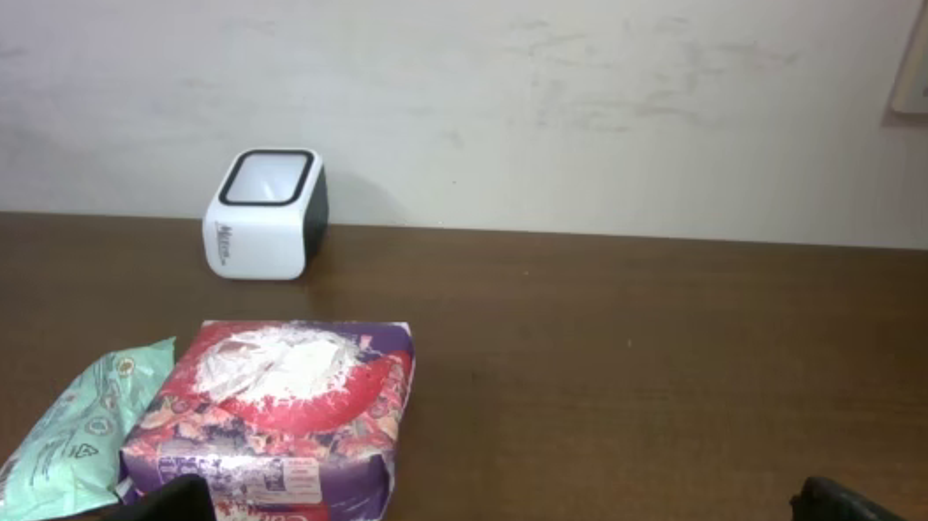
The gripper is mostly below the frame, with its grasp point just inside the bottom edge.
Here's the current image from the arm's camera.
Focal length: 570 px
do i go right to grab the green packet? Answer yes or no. No
